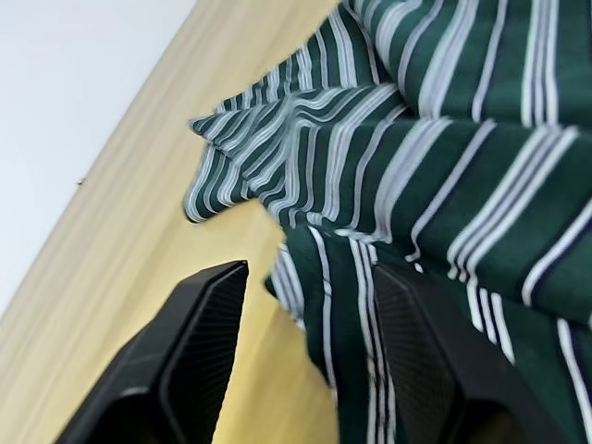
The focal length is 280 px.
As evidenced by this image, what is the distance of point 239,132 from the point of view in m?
0.25

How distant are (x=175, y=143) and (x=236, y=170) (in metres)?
0.18

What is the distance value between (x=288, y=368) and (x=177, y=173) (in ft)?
0.86

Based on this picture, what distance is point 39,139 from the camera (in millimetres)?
530

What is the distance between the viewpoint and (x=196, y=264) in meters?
0.21

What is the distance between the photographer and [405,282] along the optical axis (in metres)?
0.07

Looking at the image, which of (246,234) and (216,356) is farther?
(246,234)

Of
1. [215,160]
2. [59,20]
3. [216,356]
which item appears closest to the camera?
[216,356]

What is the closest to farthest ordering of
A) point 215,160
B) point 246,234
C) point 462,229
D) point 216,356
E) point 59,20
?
point 216,356 < point 462,229 < point 246,234 < point 215,160 < point 59,20

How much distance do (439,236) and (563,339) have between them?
0.05 meters

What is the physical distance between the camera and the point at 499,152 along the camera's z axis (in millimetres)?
105

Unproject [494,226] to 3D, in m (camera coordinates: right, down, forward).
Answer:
(0.070, -0.005, 0.101)

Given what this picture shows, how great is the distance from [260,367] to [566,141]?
154 mm

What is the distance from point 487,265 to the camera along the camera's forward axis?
9.7cm

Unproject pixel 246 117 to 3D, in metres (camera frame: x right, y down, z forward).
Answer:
(-0.050, -0.115, 0.261)

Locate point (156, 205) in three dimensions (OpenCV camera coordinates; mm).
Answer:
(-156, -37, 305)

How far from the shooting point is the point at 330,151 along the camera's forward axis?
0.15 meters

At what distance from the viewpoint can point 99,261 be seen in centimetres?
33.3

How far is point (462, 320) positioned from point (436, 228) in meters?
0.06

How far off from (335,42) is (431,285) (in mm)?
220

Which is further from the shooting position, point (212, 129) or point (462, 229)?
point (212, 129)

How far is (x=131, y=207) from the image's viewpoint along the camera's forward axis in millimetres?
347

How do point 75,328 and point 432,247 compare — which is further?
point 75,328
